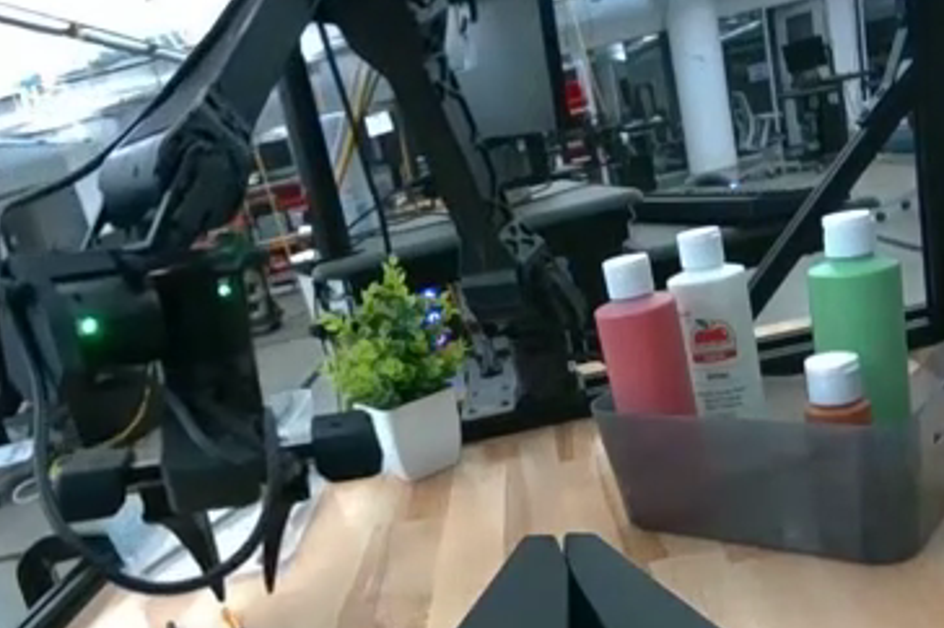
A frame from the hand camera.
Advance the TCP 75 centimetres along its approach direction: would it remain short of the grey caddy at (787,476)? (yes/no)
No.
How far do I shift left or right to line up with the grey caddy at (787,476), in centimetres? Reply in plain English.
Approximately 15.0 centimetres right.
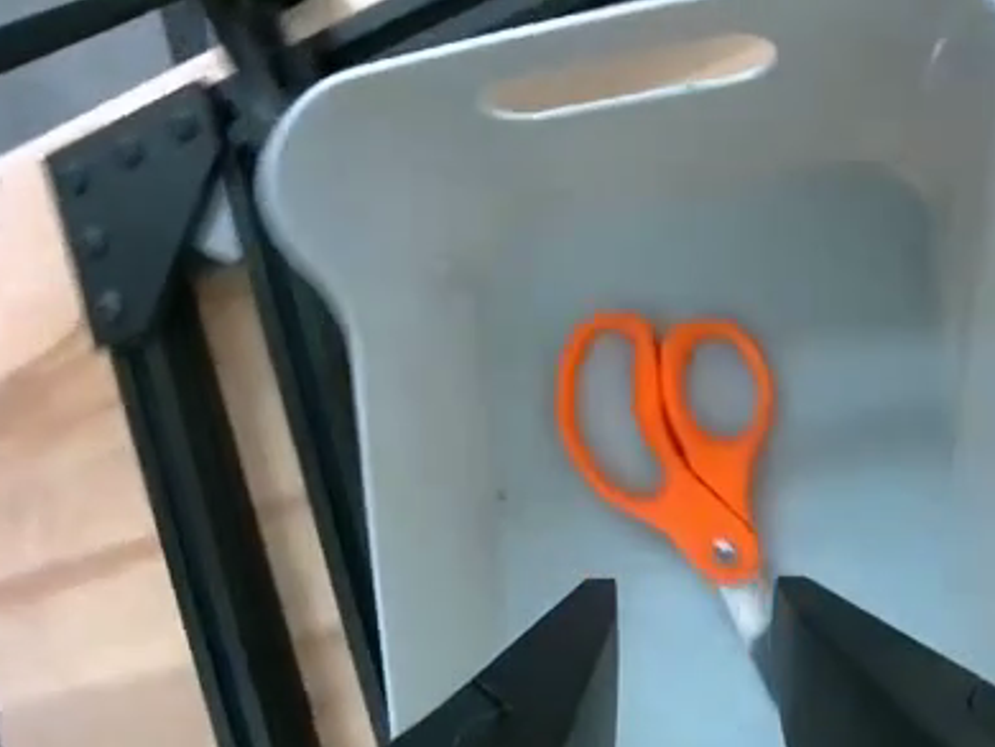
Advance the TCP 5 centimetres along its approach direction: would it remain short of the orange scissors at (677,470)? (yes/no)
Yes.
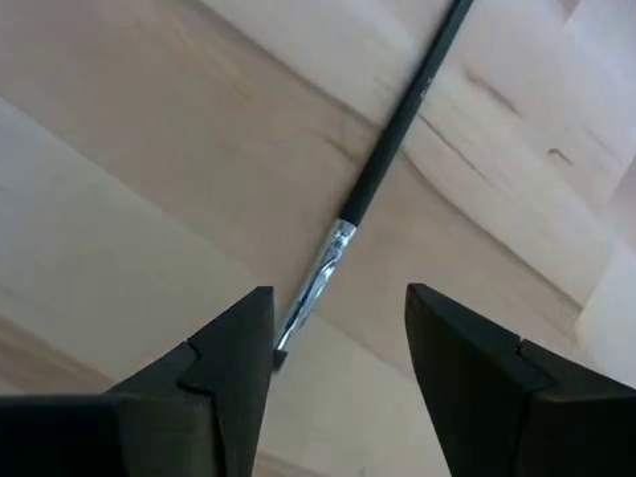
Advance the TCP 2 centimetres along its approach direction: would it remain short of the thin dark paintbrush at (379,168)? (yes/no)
Yes.
